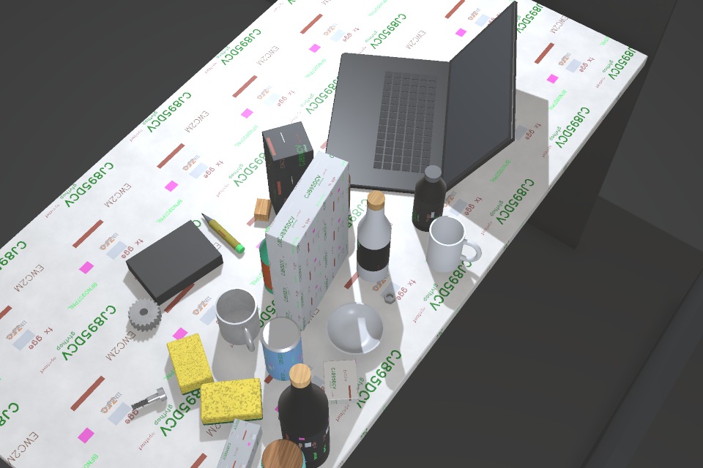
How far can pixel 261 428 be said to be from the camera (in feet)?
4.937

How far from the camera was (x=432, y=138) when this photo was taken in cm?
186.1

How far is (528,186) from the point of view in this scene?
1.812 metres

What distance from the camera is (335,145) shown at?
1.849 metres

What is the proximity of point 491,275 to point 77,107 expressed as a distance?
1442 mm

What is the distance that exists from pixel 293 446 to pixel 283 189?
49.5cm

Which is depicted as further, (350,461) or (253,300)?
(350,461)

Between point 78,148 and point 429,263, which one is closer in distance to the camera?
point 429,263

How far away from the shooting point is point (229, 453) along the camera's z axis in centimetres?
146.9

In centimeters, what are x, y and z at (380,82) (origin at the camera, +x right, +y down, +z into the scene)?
(6.2, -32.5, 194.4)

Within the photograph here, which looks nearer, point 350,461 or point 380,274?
point 380,274

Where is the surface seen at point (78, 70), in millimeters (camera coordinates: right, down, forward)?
(-915, -549, 3047)

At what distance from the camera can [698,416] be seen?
239.7 cm

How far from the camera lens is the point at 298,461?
1361 millimetres

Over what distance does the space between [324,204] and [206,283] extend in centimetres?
35.7

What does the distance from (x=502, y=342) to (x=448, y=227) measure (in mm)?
915

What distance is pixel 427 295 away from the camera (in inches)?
65.93
